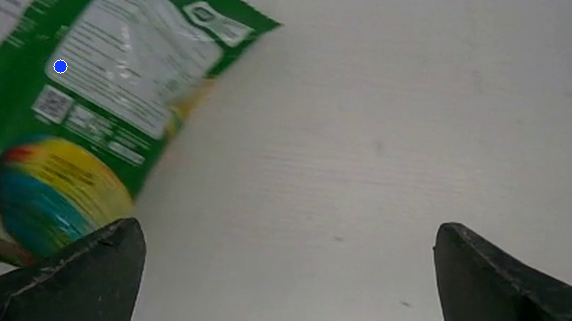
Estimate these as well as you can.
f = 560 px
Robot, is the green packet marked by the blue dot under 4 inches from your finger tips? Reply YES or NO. NO
